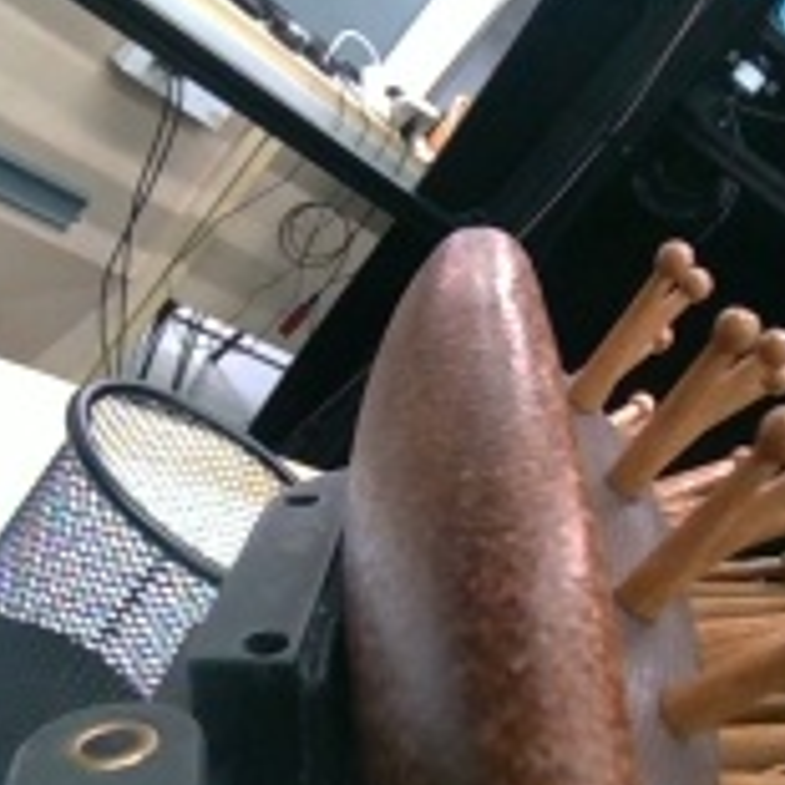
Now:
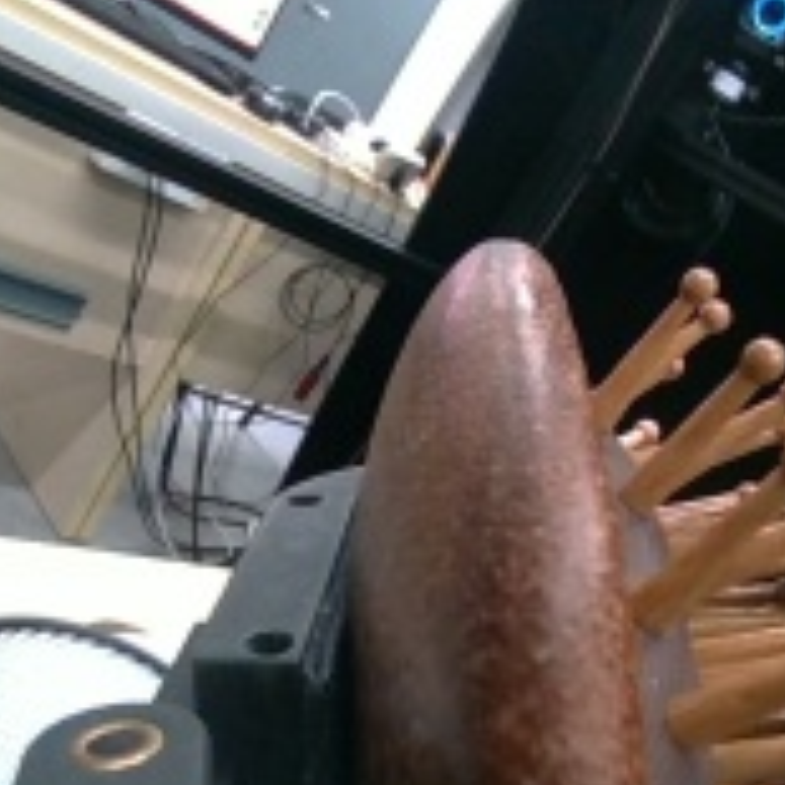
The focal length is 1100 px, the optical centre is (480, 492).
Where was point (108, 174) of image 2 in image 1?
[129, 78]
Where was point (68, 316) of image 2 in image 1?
[66, 216]
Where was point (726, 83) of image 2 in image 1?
[747, 75]
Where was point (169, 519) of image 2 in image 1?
hidden
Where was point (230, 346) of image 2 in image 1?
[222, 272]
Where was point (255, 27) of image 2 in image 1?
out of view
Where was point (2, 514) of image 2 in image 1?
out of view
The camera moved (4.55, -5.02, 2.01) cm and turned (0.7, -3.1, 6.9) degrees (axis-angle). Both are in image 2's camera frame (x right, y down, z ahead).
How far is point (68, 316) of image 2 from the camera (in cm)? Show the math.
Match in image 1: (66, 216)
Lens distortion: small
Corrected for the turn = (66, 216) rotated by (-0.7, 3.1, -6.9) degrees = (105, 282)
Shift in x = 105 - 68 = 37 px
Pixels from centre = 105 - 480 = -375 px
Depth = (focal length * move right - pixels from centre * move ahead) / shift = (1100 * 4.55 - (-375) * 2.01) / 37 = (5005 - (-753.75)) / 37 = 5758.75 / 37 = 155.6 cm
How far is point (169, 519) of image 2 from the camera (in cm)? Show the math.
Match in image 1: hidden, so can't triangulate
Depth by eye ≈ 193.7 cm
